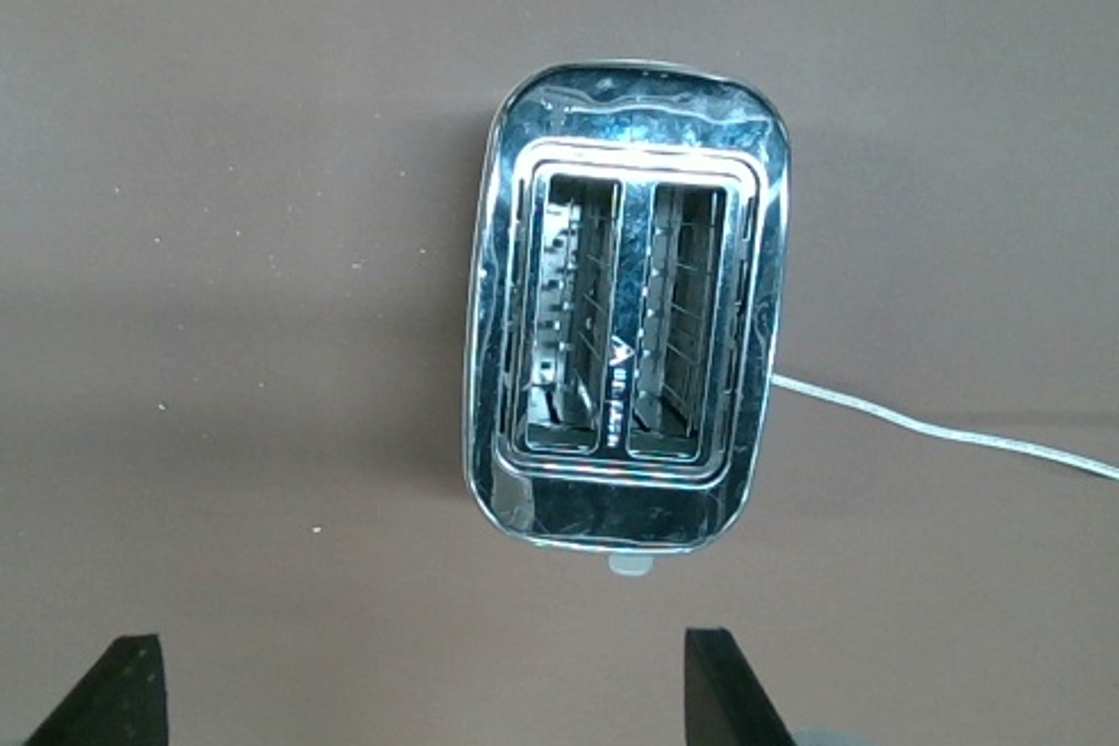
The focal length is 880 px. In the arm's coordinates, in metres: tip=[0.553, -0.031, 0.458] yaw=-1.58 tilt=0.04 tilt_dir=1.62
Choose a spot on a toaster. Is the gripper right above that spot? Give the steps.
Toaster: pixel (633, 335)
Where the gripper would land: (477, 377)
Error right in the image ≈ 0.078 m
Error up in the image ≈ 0.022 m
Image right, in the arm's axes = (cos(yaw), sin(yaw)) = (cos(-1.58), sin(-1.58)) = (-0.009, -1.000)
Image up, in the arm's axes = (-sin(yaw), cos(yaw)) = (1.000, -0.009)
Move = error right × image right + error up × image up = 0.078 × (-0.009, -1.000) + 0.022 × (1.000, -0.009) = (0.021, -0.078) m
New position = tip + move = (0.553, -0.031) + (0.021, -0.078) = (0.574, -0.109) m
Length of the move = √(0.021² + (-0.078)²) = 0.081 m
Lined up (within 0.02 m)? 0.081 ≥ 0.02, so no
